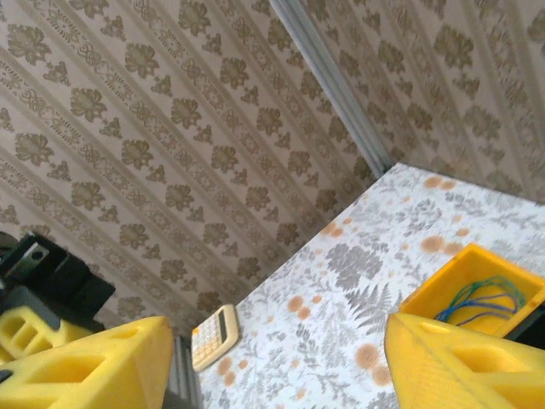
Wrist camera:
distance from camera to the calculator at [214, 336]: 77.0 cm.
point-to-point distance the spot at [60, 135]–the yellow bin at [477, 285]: 80.6 cm.
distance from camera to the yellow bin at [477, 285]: 48.5 cm.
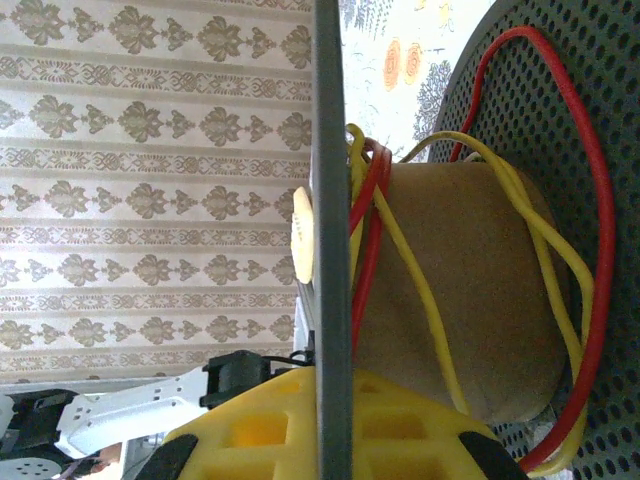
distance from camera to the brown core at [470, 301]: 12.1 cm.
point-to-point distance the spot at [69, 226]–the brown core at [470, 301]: 78.4 cm.
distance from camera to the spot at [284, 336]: 88.1 cm.
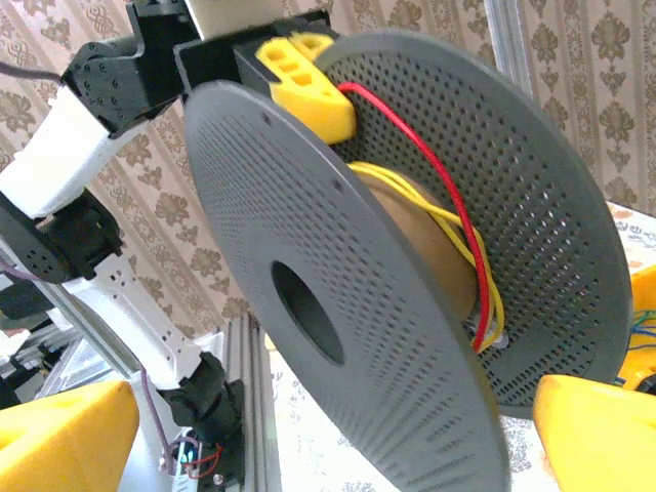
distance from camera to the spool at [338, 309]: 13.3 cm.
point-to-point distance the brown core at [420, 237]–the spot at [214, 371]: 51.4 cm.
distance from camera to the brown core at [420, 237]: 15.6 cm.
